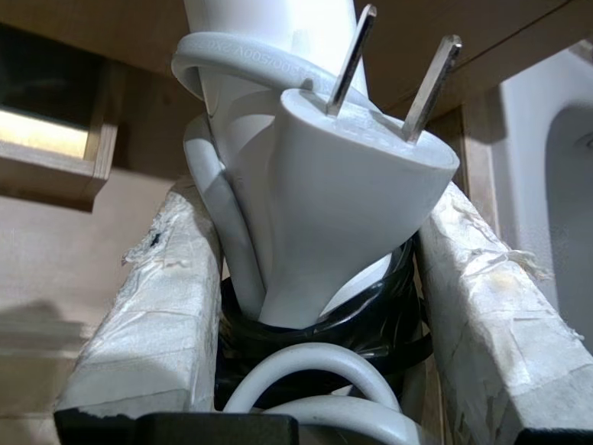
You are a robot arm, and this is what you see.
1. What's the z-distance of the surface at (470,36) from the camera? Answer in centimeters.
Roughly 45.0 cm.
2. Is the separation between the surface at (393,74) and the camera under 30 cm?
No
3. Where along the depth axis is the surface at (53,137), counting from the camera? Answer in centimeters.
Maybe 64.3 cm.
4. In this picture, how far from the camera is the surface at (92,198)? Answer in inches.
I'd say 25.0 in.
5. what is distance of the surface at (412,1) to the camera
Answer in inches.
Looks like 16.1 in.
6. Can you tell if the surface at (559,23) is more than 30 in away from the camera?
No
